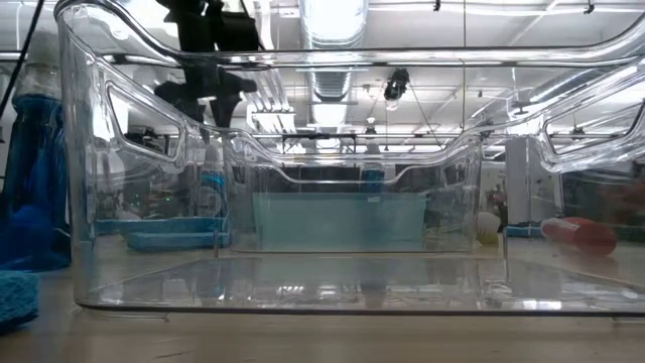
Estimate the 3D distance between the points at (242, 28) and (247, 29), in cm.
0.9
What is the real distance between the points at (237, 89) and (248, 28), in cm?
14.0
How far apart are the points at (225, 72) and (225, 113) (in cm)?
7.7
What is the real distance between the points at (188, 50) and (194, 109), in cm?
9.9
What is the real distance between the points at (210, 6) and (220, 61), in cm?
8.5
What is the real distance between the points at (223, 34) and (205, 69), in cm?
7.4
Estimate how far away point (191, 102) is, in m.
0.590
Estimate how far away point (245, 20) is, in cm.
58.5
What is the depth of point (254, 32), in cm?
58.8
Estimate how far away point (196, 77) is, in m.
0.544
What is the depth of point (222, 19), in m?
0.562
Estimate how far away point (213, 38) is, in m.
0.556
